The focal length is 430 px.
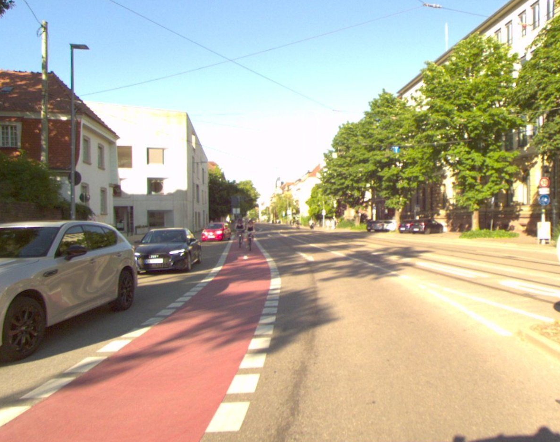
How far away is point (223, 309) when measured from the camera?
28.6 ft

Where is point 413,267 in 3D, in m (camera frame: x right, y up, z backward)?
(4.58, -1.55, -13.91)

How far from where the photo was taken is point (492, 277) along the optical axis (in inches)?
434

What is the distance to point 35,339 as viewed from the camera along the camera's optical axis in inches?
231

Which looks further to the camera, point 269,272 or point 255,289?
point 269,272

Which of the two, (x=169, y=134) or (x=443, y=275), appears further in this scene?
(x=169, y=134)

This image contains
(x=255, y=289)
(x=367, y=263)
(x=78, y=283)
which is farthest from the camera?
(x=367, y=263)

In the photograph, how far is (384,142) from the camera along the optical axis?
42.8 metres

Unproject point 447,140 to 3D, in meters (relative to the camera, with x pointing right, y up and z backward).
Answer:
(11.46, 5.44, -27.68)

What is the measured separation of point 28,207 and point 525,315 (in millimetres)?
19960

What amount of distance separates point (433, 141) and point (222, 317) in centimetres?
2452

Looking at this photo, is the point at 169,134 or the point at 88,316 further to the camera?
the point at 169,134

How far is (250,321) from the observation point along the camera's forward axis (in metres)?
7.44

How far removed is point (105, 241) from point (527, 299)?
817 centimetres

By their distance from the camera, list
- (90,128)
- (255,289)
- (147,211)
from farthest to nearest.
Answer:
(147,211) > (90,128) > (255,289)

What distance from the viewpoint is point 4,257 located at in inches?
296

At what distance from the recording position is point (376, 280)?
38.0 feet

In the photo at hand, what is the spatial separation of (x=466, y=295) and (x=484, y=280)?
2605 millimetres

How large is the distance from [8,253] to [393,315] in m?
6.21

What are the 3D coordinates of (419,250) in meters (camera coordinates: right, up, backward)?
(7.22, -1.47, -20.98)

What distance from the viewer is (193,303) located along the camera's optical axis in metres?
9.61

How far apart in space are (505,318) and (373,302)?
8.93 feet

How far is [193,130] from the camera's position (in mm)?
57135
